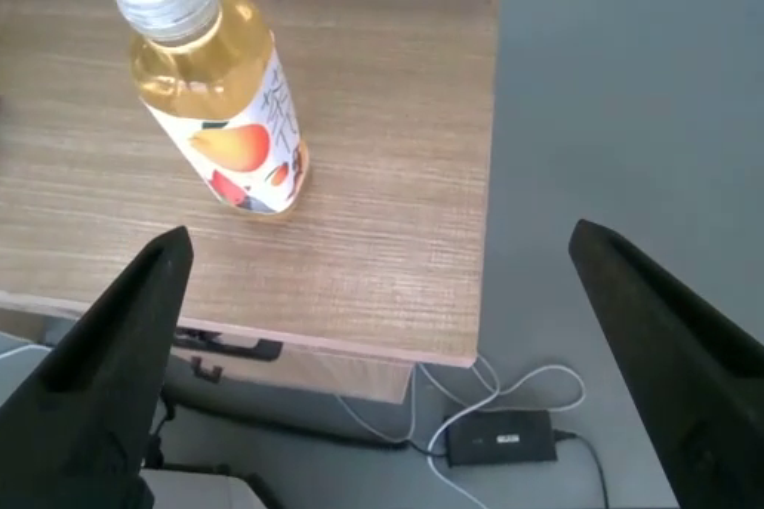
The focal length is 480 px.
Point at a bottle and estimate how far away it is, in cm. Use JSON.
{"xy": [209, 76], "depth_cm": 19.7}
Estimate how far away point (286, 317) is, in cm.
31.3
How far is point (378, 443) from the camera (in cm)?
98.5
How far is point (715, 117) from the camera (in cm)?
118.4
